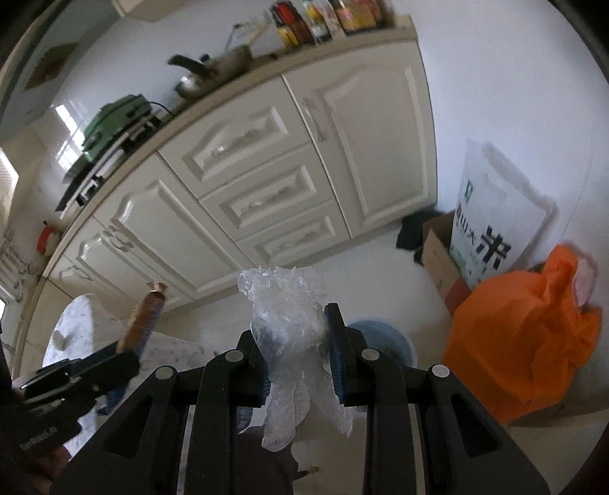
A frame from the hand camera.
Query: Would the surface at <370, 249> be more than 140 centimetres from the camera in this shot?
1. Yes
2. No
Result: 2
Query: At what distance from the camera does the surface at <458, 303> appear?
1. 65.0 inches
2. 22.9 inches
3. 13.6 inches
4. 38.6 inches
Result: 2
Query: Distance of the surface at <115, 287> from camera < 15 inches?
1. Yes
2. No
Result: 2
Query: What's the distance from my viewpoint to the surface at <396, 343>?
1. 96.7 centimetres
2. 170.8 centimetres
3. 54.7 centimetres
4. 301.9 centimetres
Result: 3
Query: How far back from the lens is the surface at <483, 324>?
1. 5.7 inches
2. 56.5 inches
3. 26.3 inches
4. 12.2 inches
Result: 4
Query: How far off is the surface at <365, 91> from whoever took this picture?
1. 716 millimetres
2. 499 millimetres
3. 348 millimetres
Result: 2
